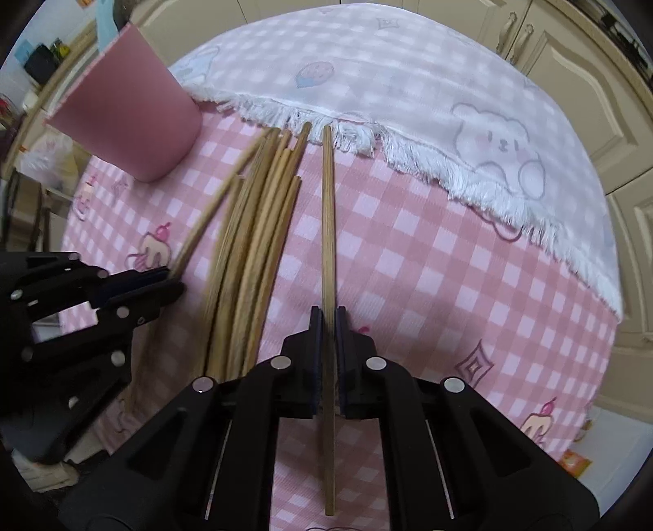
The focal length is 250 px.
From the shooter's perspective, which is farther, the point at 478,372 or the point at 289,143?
the point at 289,143

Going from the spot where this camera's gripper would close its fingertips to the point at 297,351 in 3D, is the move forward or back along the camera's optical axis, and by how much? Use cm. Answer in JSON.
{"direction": "back", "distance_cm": 4.3}

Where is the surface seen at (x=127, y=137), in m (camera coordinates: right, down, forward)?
(-0.128, -0.072, 0.109)

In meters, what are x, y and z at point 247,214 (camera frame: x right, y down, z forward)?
(-0.047, -0.021, 0.139)

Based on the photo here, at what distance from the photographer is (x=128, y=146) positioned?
115mm

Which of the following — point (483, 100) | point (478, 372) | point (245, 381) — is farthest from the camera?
point (483, 100)

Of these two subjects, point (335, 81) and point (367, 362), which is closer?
point (367, 362)

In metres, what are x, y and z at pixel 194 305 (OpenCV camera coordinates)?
(-0.083, 0.033, 0.137)

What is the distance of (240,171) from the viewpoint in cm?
14.9

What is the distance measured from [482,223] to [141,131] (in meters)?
0.218

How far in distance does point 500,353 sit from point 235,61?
0.306 metres

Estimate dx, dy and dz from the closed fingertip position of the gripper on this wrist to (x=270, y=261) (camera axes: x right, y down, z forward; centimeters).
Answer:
(-3.3, -3.1, 0.5)

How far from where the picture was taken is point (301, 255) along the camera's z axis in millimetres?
135

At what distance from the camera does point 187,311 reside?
137 mm

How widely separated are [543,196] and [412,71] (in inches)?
5.18

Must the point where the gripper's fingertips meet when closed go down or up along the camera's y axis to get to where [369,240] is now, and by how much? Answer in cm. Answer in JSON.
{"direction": "up", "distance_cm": 4.2}

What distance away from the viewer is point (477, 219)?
0.128 m

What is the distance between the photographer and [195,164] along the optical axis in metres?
0.156

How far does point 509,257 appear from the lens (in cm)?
12.1

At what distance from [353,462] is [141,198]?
0.239 meters

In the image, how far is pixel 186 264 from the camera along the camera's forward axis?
143mm

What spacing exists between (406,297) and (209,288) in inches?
4.37

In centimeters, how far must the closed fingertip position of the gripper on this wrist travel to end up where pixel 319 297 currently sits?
1.4

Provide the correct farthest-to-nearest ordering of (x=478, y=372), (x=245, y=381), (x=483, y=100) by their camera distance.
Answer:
(x=483, y=100)
(x=478, y=372)
(x=245, y=381)

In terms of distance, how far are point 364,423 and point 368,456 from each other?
0.082ft

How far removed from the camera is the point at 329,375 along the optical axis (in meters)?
0.116
